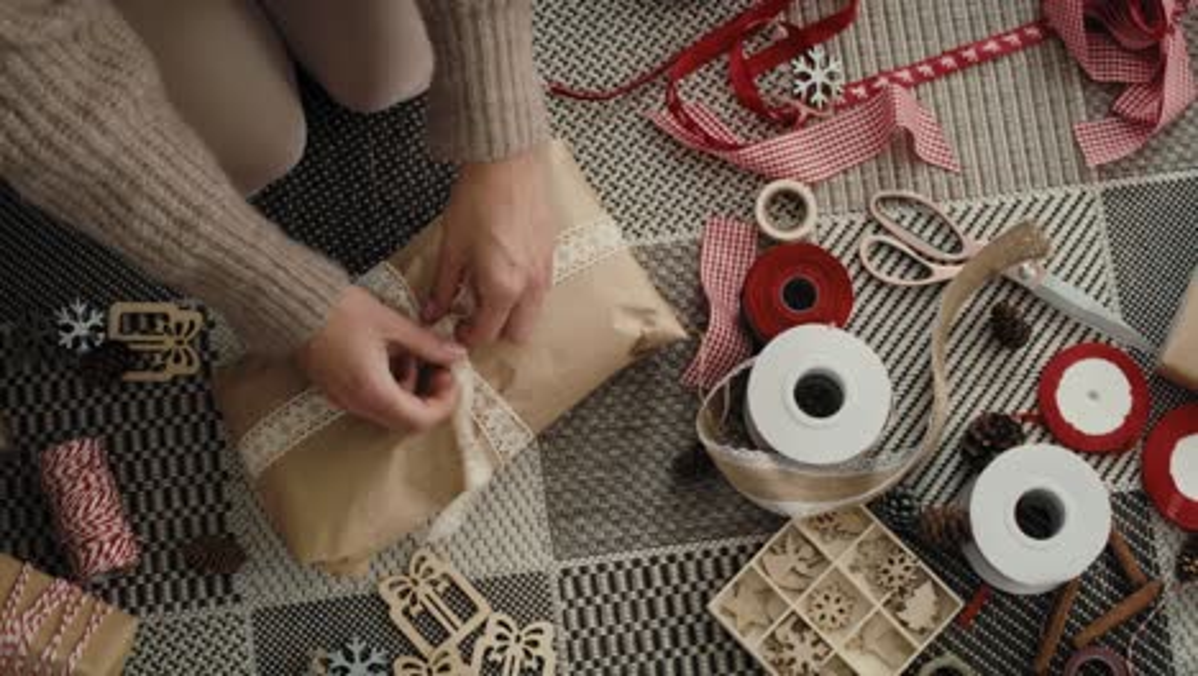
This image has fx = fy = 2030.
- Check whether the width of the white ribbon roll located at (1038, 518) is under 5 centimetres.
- No.
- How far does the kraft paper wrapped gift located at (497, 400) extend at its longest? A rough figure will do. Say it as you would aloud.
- Twenty-eight centimetres.
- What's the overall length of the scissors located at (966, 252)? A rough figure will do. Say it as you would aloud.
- Twenty-two centimetres.
